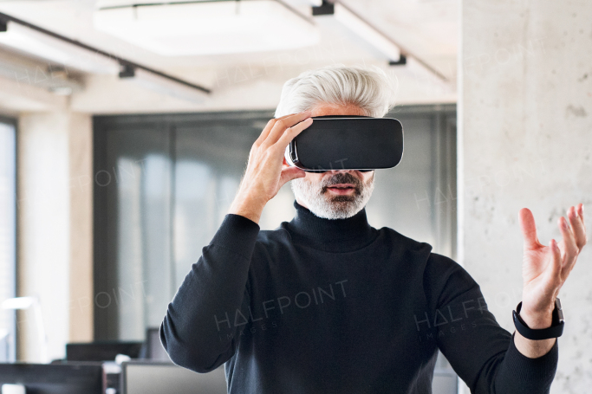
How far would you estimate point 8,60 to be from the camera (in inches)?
273

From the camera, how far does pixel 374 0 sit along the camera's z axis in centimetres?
558

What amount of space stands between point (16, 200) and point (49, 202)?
262mm

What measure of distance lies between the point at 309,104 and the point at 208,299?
43cm

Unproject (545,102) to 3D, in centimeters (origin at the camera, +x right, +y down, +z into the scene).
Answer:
(66, -25, 273)

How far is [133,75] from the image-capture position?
6.46 meters

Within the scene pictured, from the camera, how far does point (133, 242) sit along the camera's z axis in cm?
791

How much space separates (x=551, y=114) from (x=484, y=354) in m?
1.28

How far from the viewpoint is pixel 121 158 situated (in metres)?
7.98

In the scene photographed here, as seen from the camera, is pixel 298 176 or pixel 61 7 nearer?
pixel 298 176

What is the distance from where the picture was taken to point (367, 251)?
5.59 feet

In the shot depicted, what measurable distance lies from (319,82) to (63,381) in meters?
2.43

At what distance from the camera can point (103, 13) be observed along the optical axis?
4883mm

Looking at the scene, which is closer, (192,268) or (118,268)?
(192,268)

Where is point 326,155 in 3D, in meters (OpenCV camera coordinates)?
(0.04, -0.06, 1.51)

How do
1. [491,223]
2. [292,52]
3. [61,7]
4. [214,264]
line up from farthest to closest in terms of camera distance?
[292,52]
[61,7]
[491,223]
[214,264]

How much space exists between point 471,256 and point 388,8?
3249 millimetres

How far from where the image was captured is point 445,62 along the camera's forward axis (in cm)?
726

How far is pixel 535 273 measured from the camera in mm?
1488

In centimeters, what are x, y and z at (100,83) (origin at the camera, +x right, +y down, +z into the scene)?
(-151, -88, 772)

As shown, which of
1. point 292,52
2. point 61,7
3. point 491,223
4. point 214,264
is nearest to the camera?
point 214,264

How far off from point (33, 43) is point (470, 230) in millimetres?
3275
